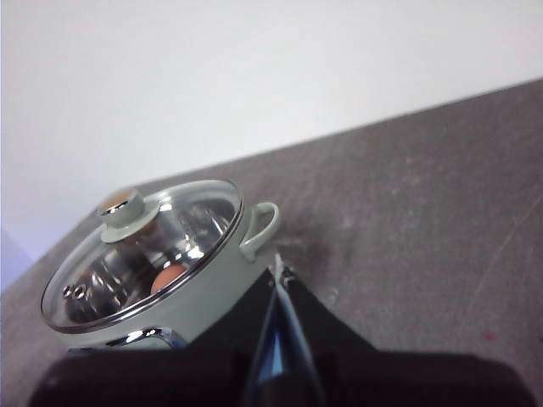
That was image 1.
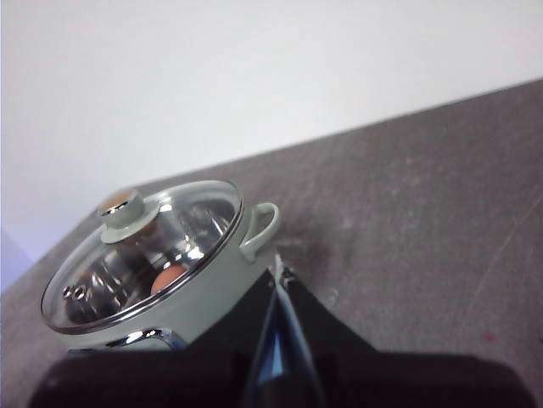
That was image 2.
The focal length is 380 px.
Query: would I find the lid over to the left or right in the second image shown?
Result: left
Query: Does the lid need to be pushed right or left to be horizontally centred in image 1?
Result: right
